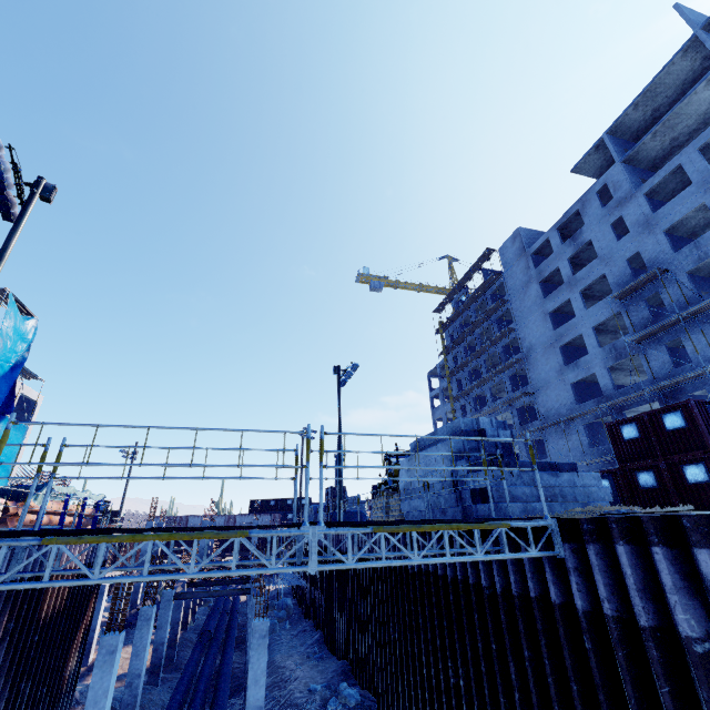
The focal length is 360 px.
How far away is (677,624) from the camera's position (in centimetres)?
414

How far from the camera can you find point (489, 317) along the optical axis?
4719 cm

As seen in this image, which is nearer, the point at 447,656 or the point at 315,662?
the point at 447,656

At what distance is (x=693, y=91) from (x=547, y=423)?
93.7 feet

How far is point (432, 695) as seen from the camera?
9.23 meters

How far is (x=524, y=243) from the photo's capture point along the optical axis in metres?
42.6

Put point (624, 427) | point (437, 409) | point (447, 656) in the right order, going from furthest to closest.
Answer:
point (437, 409) → point (624, 427) → point (447, 656)

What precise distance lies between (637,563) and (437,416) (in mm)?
55876

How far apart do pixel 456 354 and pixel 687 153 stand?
33.9m

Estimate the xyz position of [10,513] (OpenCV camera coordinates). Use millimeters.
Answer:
(-12220, 5608, 12594)

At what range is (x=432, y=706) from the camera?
916cm

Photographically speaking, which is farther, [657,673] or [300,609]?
[300,609]

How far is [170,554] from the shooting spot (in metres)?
4.36

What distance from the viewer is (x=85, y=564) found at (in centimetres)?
1583

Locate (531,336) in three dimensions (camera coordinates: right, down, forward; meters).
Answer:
(19.83, -2.05, 39.78)

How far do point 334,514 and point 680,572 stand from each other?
24411mm

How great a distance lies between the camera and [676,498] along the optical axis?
58.8 feet

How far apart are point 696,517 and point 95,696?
17046 mm

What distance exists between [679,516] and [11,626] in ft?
56.7

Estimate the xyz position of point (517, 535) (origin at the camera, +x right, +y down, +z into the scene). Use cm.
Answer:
(316, 350, 689)

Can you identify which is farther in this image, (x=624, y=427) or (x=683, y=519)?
(x=624, y=427)

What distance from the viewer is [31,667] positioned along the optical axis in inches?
487

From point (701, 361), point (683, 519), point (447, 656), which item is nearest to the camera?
point (683, 519)
